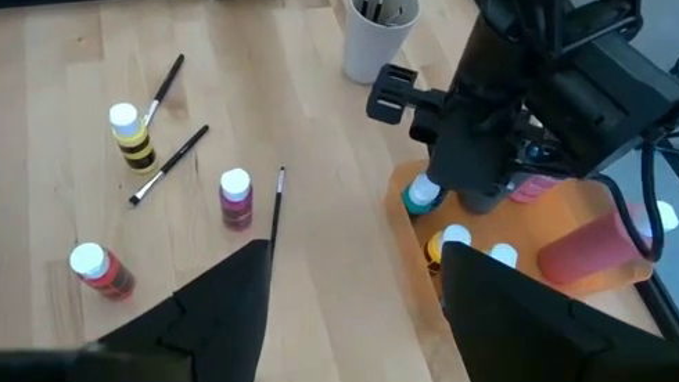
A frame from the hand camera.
Question: the spot at 452,263 or the spot at 223,313 nearer to camera
Answer: The spot at 223,313

Question: Let me know the depth of the spot at 232,309. Don't use digits.
Answer: Seven centimetres

Question: Camera-to-spot at 136,151 range? Don't use digits.
Answer: Forty-seven centimetres

Question: the depth at the spot at 107,277? Don't use digits.
Answer: Thirty-nine centimetres

Question: The spot at 484,328 or the spot at 197,327, farther from camera?
Answer: The spot at 484,328

